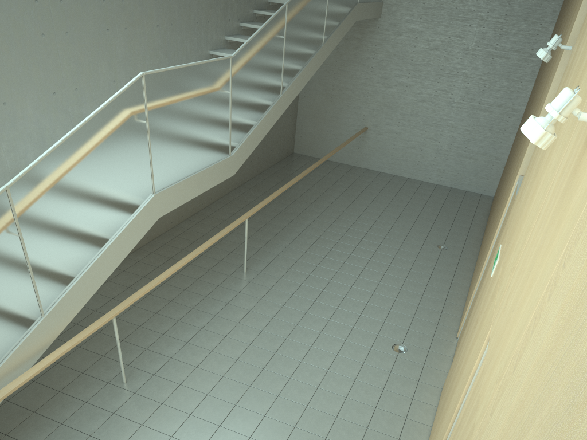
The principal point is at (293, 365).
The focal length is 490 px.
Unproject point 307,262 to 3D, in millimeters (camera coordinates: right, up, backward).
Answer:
(213, 1574, -7397)

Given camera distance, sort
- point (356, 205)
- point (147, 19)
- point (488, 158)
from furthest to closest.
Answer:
point (488, 158)
point (356, 205)
point (147, 19)

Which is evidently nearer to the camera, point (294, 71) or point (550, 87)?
point (550, 87)

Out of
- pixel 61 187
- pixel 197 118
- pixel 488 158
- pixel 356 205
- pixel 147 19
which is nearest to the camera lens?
pixel 61 187

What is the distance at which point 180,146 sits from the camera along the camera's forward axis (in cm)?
482

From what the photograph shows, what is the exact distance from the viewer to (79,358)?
205 inches

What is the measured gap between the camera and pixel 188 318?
5968 mm

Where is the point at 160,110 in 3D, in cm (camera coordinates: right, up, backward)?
(-119, 230, -438)

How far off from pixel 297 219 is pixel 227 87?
3.47 metres

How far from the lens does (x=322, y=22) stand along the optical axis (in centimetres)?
705

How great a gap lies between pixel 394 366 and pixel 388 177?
6819 mm

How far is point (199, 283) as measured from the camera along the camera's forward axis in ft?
21.8

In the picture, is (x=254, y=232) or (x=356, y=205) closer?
(x=254, y=232)

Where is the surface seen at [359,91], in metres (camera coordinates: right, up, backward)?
(1.41, 5.84, -10.35)

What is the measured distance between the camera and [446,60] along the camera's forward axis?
31.0 feet

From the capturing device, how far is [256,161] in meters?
9.96

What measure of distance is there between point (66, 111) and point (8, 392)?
136 inches

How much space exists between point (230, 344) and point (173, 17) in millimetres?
4473

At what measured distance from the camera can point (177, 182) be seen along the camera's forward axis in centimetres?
495

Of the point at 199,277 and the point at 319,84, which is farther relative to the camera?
the point at 319,84

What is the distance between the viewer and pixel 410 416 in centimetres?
499

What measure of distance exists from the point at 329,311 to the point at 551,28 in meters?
7.01

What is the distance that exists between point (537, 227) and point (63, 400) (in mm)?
4296
